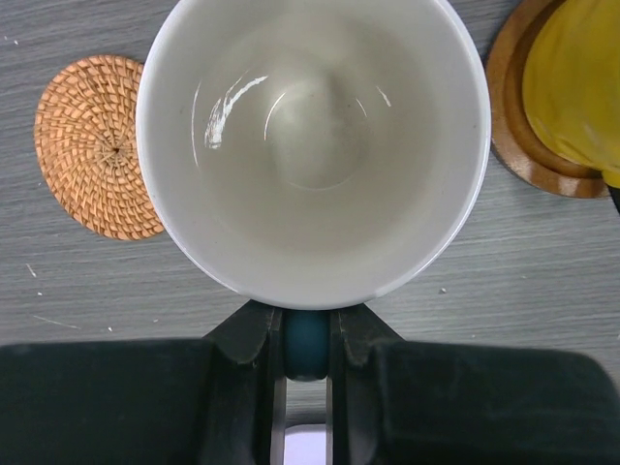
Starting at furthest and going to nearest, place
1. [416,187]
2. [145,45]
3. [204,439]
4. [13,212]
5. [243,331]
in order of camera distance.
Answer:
[13,212] > [145,45] > [416,187] > [243,331] > [204,439]

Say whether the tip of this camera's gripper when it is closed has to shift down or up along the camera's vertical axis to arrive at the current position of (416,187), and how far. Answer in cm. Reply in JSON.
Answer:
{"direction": "up", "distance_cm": 3.0}

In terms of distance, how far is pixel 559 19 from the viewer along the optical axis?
14.7 cm

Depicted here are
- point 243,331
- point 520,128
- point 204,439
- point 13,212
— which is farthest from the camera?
point 13,212

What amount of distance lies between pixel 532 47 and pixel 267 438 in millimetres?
193

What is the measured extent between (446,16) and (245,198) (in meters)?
0.071

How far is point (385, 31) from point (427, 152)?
0.034m

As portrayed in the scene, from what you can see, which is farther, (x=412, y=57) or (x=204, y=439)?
(x=412, y=57)

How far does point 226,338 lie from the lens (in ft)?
0.261

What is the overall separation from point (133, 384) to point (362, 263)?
74mm

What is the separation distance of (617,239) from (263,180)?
0.196 m

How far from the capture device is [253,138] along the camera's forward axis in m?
0.131

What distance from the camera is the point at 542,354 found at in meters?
0.034

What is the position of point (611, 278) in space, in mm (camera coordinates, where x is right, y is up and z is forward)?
(167, -25, 207)

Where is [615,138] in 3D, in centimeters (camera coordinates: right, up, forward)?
(9.8, 3.1, 12.0)

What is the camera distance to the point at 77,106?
21.8 cm

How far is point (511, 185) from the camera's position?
20.2 cm

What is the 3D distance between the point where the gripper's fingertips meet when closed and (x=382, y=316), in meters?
0.101

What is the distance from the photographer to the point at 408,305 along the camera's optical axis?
8.99 inches

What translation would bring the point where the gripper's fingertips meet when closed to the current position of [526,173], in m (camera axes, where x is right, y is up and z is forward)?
(0.112, 0.047, 0.040)

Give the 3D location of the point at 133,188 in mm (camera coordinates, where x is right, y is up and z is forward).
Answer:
(-106, 27, 226)

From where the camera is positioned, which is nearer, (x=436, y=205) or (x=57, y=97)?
(x=436, y=205)

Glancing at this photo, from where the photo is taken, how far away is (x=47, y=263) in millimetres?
256

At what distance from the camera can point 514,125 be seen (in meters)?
0.185

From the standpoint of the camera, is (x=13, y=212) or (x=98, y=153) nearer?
(x=98, y=153)

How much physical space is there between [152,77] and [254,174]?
4.8 cm

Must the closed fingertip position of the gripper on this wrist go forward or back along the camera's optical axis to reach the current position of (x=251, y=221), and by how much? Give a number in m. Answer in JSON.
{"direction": "back", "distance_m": 0.039}
